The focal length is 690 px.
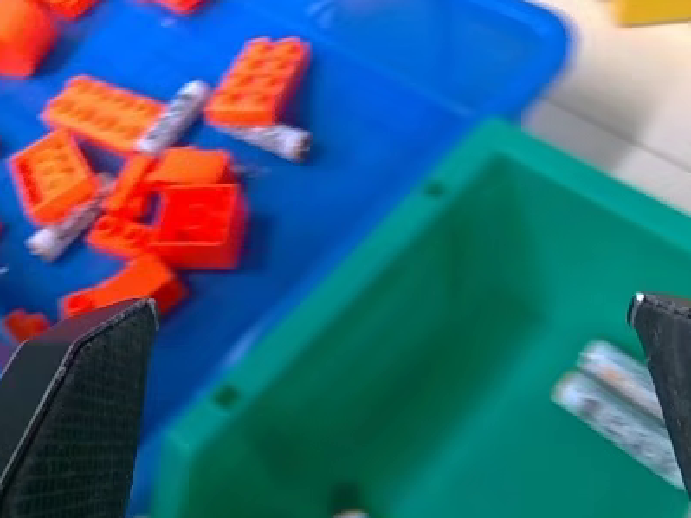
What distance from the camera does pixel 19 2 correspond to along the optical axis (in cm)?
35.9

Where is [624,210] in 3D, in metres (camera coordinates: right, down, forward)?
(0.075, -0.013, 0.190)

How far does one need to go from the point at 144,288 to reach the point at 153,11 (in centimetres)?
19.1

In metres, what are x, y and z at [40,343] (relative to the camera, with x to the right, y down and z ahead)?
(-0.034, 0.009, 0.073)

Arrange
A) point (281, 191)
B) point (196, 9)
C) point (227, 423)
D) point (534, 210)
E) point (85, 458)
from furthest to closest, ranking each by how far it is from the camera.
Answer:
point (196, 9) → point (281, 191) → point (534, 210) → point (227, 423) → point (85, 458)

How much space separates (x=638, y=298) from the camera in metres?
0.10

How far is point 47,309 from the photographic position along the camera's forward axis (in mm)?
273

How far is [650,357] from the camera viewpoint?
0.10m

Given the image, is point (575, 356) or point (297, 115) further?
point (297, 115)

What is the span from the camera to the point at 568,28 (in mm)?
265

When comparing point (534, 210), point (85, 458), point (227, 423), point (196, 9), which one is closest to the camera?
point (85, 458)

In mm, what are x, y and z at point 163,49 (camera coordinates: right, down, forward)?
(-96, -111, 356)

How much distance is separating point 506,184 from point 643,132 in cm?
11.9

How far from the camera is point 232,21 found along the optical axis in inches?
14.11

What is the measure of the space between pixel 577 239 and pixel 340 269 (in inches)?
2.82

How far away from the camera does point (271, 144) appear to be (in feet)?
0.99

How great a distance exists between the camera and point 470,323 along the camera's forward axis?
0.805ft

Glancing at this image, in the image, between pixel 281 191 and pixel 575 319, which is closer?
pixel 575 319

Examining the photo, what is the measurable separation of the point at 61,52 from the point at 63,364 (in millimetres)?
347

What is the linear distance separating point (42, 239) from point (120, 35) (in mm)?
144

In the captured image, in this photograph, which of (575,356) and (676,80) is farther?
(676,80)

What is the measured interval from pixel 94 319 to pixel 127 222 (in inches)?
8.37

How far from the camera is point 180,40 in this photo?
357mm
